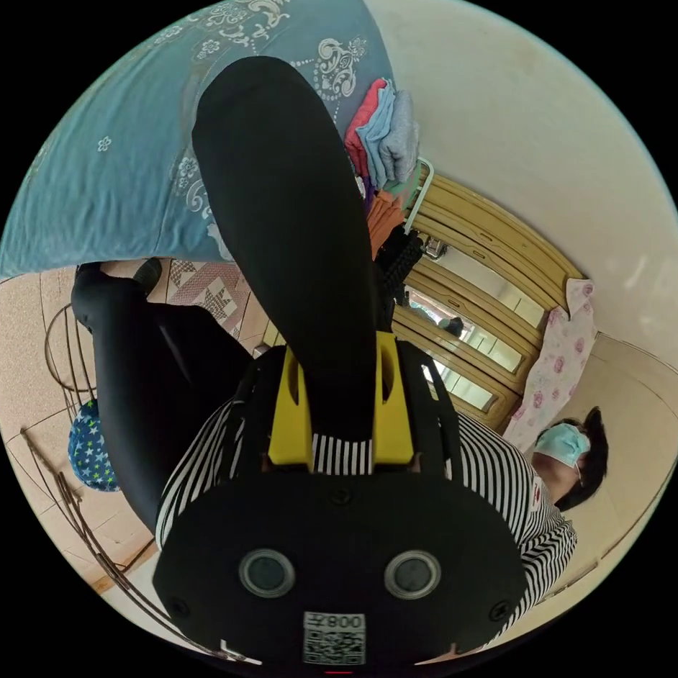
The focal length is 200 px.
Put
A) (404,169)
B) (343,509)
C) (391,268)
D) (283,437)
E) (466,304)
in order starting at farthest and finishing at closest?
(466,304)
(391,268)
(404,169)
(283,437)
(343,509)

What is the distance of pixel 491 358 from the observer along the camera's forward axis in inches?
50.70

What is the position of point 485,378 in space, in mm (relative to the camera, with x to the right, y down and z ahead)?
(1149, 307, 1321)

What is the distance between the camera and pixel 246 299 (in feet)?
4.486

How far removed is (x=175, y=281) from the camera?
2.590ft

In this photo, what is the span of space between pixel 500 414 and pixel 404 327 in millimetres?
1161

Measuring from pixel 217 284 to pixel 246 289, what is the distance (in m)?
0.259

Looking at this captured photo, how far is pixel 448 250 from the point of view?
1.249 metres

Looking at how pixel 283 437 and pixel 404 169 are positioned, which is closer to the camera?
pixel 283 437

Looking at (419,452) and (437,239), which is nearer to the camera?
(419,452)

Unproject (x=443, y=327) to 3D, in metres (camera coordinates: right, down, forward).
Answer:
(0.774, -0.091, 1.388)

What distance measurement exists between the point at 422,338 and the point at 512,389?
2.996 ft

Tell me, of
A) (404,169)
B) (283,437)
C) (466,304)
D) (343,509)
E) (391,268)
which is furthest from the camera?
(466,304)

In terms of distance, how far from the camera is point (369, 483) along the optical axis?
0.049 metres

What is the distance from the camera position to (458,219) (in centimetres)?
114.0

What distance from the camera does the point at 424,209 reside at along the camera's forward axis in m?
1.208

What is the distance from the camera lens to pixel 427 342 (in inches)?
56.70

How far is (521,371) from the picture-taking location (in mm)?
1209

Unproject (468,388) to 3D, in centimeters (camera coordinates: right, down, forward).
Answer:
(103.7, 39.0, 139.8)

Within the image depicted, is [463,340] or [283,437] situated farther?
[463,340]

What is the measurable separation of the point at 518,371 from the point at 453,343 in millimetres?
630

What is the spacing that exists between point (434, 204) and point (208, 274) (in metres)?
1.556

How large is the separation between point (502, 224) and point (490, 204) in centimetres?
16.7
